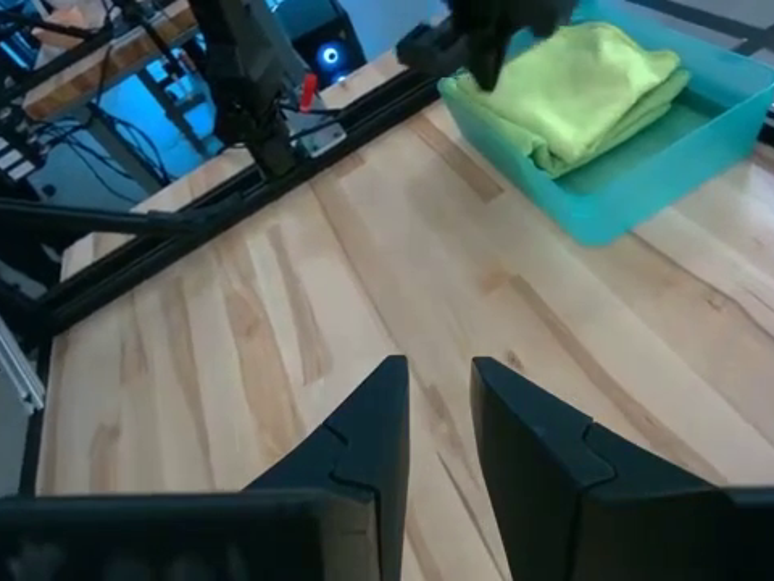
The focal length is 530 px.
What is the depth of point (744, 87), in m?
0.418
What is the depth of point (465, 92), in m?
0.509
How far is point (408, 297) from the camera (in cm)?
47.4
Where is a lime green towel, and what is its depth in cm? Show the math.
Pixel: (586, 87)
Edges: (497, 130), (670, 51)
Span in pixels = √((670 - 497)² + (130 - 51)²) = 190 px
Physical span ≈ 17.5 cm
Distance = focal length × physical span / span in pixels = 530 × 17.5 / 190 = 48.8 cm
